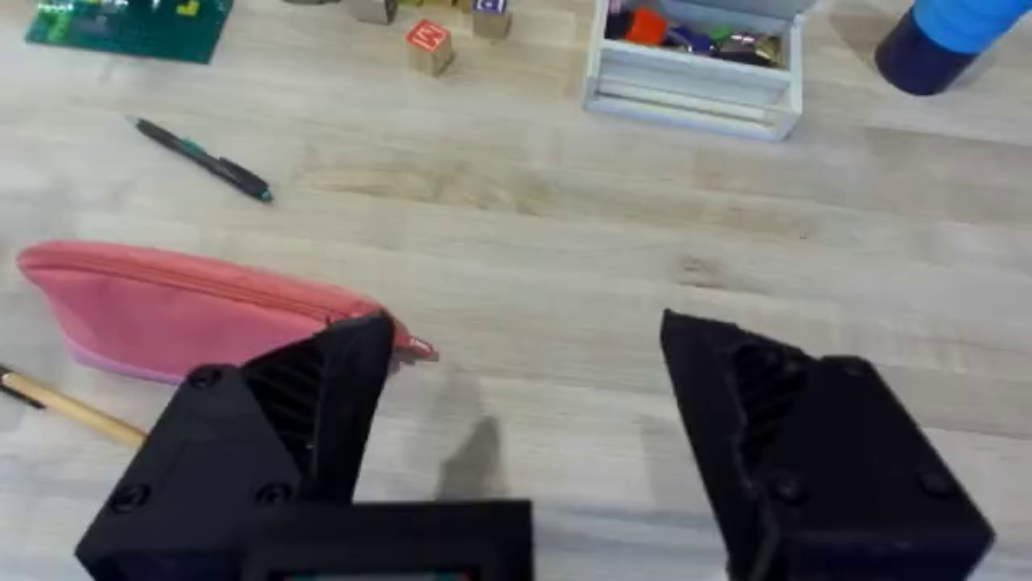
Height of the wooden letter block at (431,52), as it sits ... 1.2 inches
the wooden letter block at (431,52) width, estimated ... 1.7 inches
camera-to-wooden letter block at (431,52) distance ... 20.0 inches
